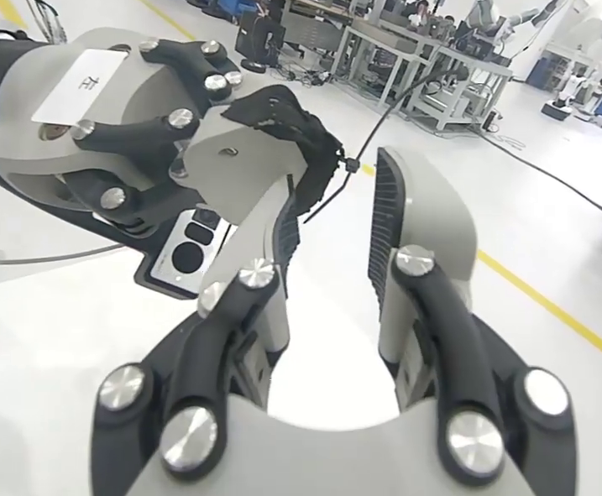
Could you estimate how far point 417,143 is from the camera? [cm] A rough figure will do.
321cm
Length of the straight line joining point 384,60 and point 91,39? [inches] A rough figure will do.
175in
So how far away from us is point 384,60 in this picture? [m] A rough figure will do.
3.94m
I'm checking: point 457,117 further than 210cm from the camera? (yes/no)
yes
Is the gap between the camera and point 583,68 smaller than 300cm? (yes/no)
no
